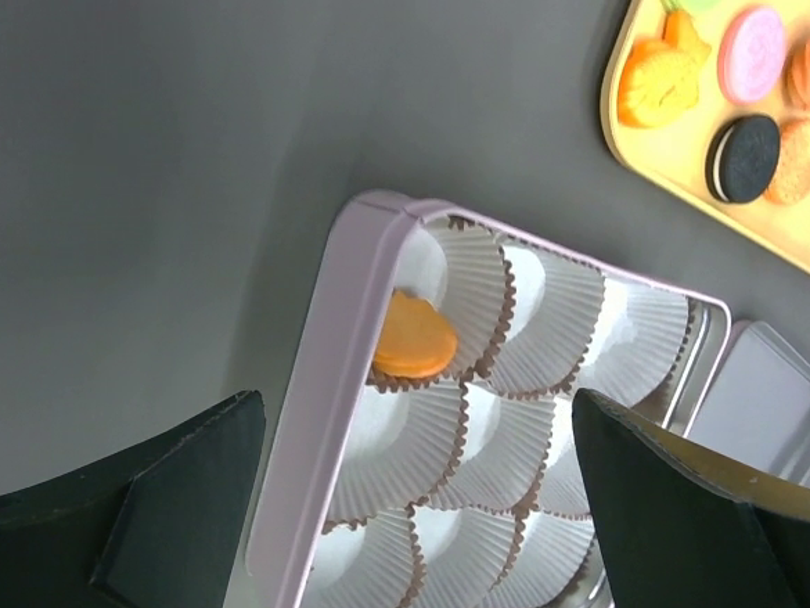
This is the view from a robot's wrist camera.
If each half of the frame held a separate inventory, which half's inventory, right or left, would contain the black cookie at (745, 146)? Answer in JSON. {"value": "right"}
If I poke the left side of the orange cookie at (416, 346), as seen in the image, does it move closer to the black cookie at (745, 146)? Answer in JSON. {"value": "yes"}
If this scene were split into depth-ordered layers for compositing, would the layer for the orange cookie at (416, 346) sit below the layer for the black cookie at (745, 146)? Answer in JSON. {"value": "no"}
